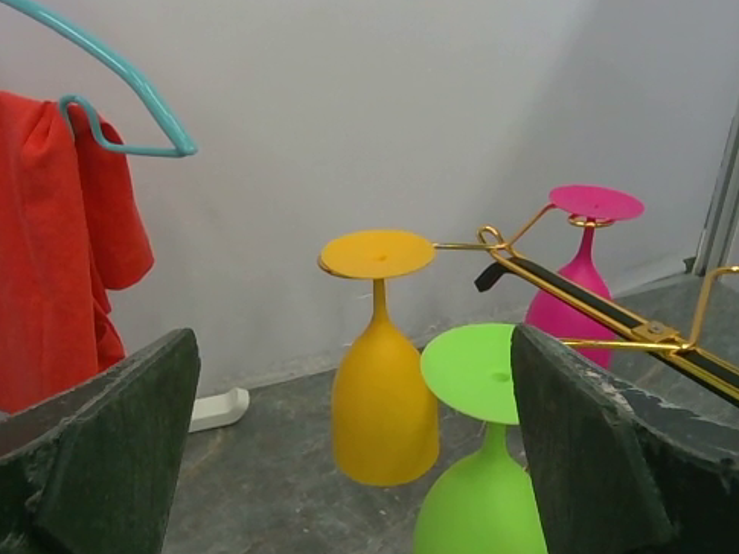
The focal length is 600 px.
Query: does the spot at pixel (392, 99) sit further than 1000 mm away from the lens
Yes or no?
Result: No
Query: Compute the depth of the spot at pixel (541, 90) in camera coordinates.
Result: Roughly 690 mm
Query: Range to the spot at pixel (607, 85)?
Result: Roughly 724 mm
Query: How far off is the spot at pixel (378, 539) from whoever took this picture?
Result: Roughly 532 mm
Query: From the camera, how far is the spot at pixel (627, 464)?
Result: Roughly 84 mm
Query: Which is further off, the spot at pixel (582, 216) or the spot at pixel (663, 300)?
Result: The spot at pixel (663, 300)
